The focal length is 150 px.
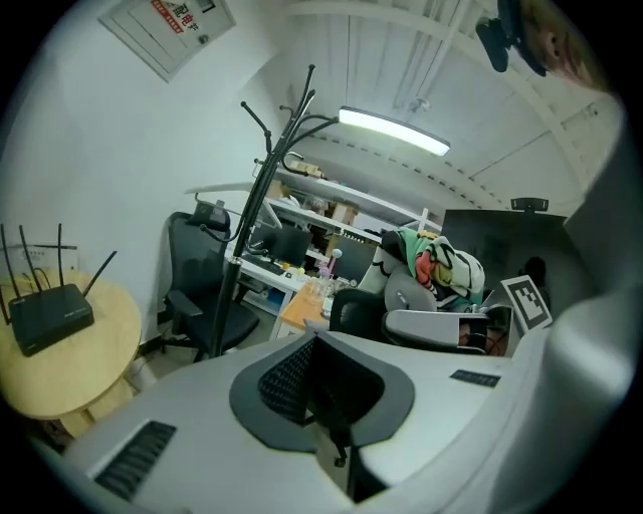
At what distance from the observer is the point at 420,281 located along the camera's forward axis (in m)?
0.320

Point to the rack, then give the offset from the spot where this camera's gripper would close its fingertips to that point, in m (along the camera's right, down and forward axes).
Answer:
[264, 181], offset (-0.192, -0.305, 0.367)

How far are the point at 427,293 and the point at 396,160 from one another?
2.700 m

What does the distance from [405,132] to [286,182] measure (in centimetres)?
165.6

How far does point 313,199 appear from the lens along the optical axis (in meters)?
2.435

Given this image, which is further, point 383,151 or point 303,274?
point 383,151

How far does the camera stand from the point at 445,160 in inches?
63.11

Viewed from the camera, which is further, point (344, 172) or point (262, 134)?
point (344, 172)

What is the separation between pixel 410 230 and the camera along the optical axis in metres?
0.402

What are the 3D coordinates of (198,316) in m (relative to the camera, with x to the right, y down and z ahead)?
(-0.729, 0.384, 0.745)

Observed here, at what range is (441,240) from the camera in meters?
0.310

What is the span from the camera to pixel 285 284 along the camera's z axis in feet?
3.836

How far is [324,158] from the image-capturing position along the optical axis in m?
2.331

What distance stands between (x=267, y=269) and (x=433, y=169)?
281.5 cm

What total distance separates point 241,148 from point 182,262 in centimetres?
117.8

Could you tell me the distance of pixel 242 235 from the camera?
1.571ft

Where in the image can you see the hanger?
(212,189)

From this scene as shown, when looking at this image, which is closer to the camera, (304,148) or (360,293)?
(360,293)

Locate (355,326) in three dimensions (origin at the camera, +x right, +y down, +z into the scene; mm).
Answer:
(131, 258, 498)
